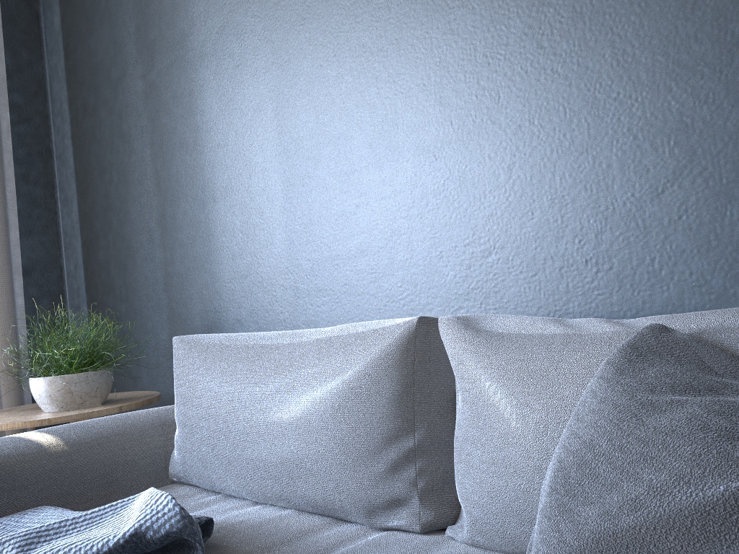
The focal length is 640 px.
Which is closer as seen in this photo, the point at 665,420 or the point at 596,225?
the point at 665,420

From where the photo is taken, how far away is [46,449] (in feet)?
4.99

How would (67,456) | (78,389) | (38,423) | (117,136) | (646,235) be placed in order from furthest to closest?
(117,136) → (78,389) → (38,423) → (67,456) → (646,235)

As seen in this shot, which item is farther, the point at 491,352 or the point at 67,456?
the point at 67,456

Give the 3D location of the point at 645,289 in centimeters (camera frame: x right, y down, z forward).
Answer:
(50, 0, 117)

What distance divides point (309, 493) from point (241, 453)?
0.20m

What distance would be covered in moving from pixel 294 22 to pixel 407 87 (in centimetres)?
48

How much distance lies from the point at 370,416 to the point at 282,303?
779 mm

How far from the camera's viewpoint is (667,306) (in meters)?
1.14

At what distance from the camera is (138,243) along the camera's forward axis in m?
2.44

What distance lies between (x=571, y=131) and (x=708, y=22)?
0.28 m

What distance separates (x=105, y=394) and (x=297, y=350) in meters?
0.93

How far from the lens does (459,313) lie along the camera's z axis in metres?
1.45

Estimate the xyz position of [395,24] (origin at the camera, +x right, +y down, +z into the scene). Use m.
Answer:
(0.06, -0.63, 1.53)

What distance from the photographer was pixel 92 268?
2713 millimetres

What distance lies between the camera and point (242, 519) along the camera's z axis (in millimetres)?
1277

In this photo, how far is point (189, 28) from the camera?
6.99 ft

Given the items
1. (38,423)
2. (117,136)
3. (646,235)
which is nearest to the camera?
(646,235)

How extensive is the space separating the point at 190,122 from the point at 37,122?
3.85 ft

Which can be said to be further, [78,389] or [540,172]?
[78,389]

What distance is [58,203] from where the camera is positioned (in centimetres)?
291

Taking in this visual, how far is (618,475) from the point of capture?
603 millimetres

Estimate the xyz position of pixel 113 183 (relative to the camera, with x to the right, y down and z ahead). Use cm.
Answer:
(-102, -41, 255)
